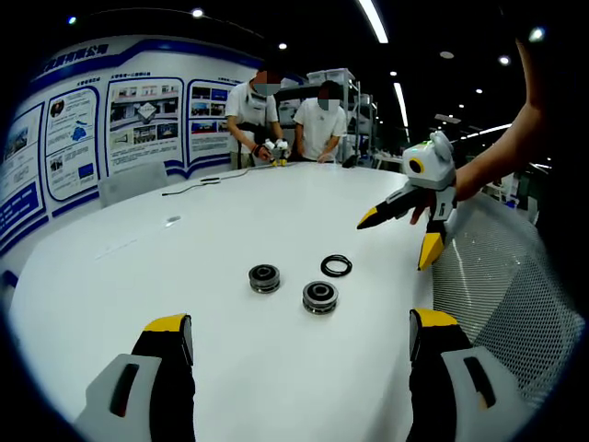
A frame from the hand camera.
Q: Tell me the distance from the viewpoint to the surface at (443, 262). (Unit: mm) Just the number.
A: 284
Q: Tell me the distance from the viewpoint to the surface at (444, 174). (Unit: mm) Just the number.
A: 209
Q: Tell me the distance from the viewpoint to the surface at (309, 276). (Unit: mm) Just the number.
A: 272
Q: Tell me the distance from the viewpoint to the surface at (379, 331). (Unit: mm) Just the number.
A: 178
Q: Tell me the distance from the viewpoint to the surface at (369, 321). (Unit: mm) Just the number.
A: 193
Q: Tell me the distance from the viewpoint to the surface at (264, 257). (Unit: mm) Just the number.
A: 317
